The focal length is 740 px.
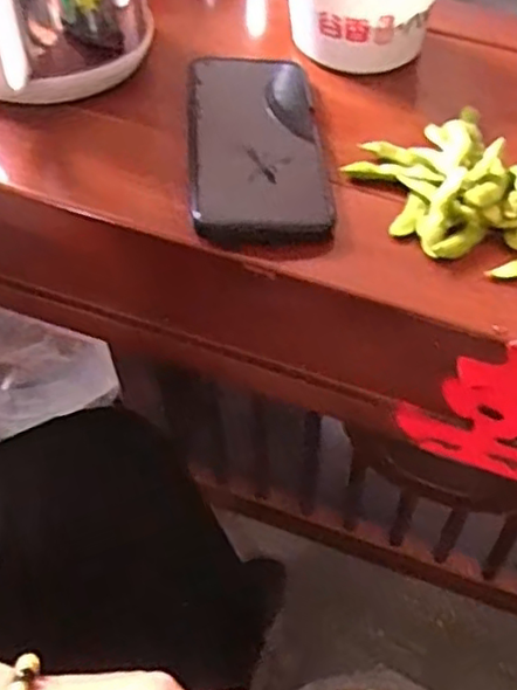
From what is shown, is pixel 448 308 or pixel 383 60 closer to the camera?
pixel 448 308

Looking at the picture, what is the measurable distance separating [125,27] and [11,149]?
0.124 meters

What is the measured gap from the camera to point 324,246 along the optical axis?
406mm

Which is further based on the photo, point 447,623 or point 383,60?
point 447,623

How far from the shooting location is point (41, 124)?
1.550ft

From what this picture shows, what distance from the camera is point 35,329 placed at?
1185mm

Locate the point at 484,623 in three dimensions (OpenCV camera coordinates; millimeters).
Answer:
(302, 372, 975)

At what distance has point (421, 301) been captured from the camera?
1.235 ft

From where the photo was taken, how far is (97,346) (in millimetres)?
1190

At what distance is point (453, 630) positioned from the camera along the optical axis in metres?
0.977

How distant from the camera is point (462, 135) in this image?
17.18 inches

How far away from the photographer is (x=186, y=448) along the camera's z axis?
1.036m

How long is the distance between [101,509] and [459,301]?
2.479 ft

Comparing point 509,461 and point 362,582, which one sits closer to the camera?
point 509,461

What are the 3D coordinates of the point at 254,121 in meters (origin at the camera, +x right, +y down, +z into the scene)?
(-0.002, -0.169, 0.560)

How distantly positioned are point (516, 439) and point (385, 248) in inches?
5.82

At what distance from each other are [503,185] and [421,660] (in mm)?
760

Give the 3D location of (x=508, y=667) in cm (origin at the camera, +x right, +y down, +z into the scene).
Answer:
(32.5, 41.8, 94.7)

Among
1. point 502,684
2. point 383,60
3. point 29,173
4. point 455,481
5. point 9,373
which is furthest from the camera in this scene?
point 9,373

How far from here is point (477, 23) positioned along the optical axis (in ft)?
1.785

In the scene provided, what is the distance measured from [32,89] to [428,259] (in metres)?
0.264

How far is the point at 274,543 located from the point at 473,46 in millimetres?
712

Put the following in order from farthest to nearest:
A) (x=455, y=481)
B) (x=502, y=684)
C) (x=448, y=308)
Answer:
(x=502, y=684) > (x=455, y=481) > (x=448, y=308)
